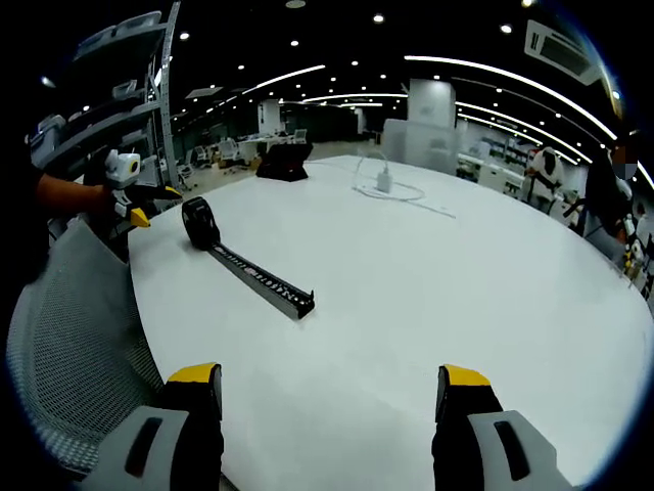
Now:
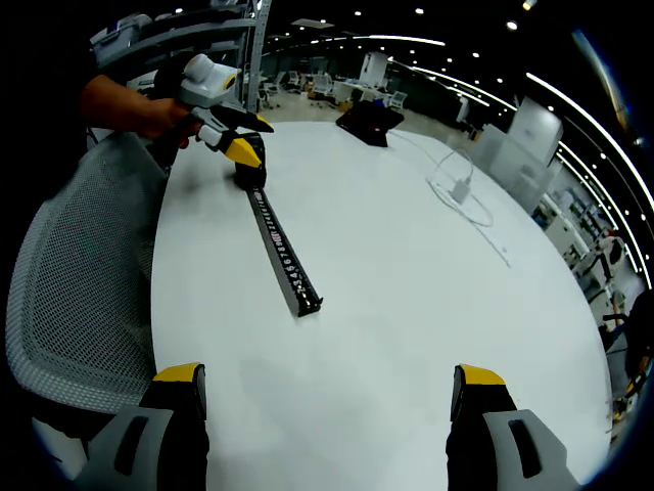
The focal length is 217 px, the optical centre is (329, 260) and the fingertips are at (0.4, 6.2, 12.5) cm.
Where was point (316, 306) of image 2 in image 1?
[310, 302]
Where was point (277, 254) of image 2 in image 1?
[257, 281]
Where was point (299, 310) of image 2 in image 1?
[298, 312]
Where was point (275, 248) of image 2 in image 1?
[253, 277]
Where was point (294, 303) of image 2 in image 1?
[290, 309]
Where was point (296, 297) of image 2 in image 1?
[291, 303]
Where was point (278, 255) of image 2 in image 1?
[259, 281]
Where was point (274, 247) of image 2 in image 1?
[252, 277]
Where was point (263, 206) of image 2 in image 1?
[227, 254]
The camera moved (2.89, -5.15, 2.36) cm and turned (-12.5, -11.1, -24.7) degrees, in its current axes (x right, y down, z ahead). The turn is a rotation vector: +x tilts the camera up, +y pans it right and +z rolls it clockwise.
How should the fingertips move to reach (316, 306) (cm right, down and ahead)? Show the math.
Match in image 1: (310, 302)
Lens distortion: small
Corrected for the turn = (310, 302) rotated by (12.5, 11.1, 24.7) degrees = (345, 253)
Disparity in y = 253 - 306 = -53 px
Pixels from centre = 253 - 260 = -7 px
Depth = (focal length × move down - pixels from centre × move ahead) / disparity = (217 × (-5.15) - (-7) × 2.36) / (-53) = (-1117.55 - (-16.52)) / (-53) = -1101.03 / (-53) = 20.8 cm
Right of the camera = (x - centre x) × depth / focal length = (316 - 329) × 20.8 / 217 = -1.2 cm
Down from the camera = (y - centre y) × depth / focal length = (306 - 260) × 20.8 / 217 = 4.4 cm
Offset = (right, down, depth) - fingertips = (-1.2, 4.4, 20.8) - (0.4, 6.2, 12.5) = (-1.6, -1.8, 8.3) cm
Between the fingers? no
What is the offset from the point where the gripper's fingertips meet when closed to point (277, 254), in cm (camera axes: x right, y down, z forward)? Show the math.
Match in image 1: (257, 281)
Lens distortion: small
Corrected for the turn = (257, 281) rotated by (12.5, 11.1, 24.7) degrees = (307, 212)
Disparity in y = 212 - 254 = -42 px
Pixels from centre = 212 - 260 = -48 px
Depth = (focal length × move down - pixels from centre × move ahead) / disparity = (217 × (-5.15) - (-48) × 2.36) / (-42) = (-1117.55 - (-113.28)) / (-42) = -1004.27 / (-42) = 23.9 cm
Right of the camera ≈ -5.9 cm
Down from the camera ≈ -0.7 cm
Offset = (right, down, depth) - fingertips = (-5.9, -0.7, 23.9) - (0.4, 6.2, 12.5) = (-6.3, -6.9, 11.4) cm
Between the fingers? no
